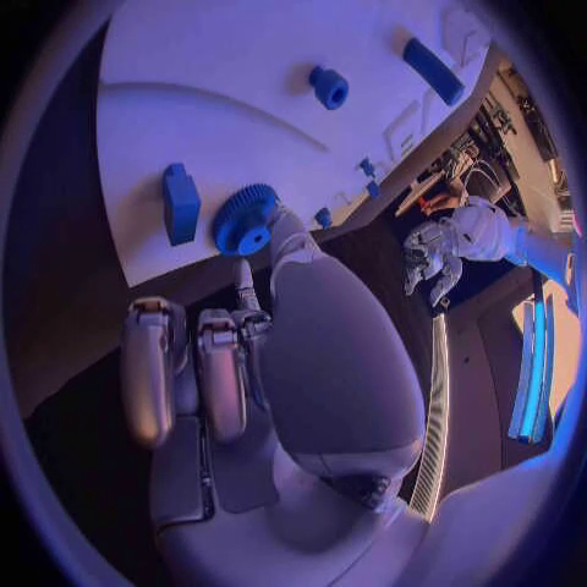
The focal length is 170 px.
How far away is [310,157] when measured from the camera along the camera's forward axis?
11.5 cm

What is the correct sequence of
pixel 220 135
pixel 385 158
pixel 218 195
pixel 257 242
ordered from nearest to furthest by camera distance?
pixel 220 135 < pixel 218 195 < pixel 257 242 < pixel 385 158

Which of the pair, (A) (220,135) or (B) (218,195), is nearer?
(A) (220,135)

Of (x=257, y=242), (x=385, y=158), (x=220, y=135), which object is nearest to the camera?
(x=220, y=135)

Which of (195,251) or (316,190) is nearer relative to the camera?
(195,251)

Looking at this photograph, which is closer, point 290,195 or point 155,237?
point 155,237

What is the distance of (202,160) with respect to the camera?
6.6 centimetres

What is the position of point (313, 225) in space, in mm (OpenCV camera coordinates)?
(41, -88, 260)

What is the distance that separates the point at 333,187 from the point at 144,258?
202mm

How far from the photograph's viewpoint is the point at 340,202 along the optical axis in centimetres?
24.1

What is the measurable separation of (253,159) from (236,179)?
0.58 inches

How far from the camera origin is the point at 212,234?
121 millimetres

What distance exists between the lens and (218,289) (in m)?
0.24

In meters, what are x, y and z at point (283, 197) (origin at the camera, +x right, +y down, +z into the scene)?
(-0.005, -0.071, 0.143)

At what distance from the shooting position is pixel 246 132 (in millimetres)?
68

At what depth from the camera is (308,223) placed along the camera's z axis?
0.779ft

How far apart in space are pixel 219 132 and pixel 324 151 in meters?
0.09

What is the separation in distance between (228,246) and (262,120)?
0.08 m

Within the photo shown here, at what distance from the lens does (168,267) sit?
0.11 m

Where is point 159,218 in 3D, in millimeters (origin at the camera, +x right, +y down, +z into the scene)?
(-74, -34, 74)

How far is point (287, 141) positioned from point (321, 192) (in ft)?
0.33

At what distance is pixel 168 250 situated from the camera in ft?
0.32

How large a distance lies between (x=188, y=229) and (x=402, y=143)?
26.2 centimetres
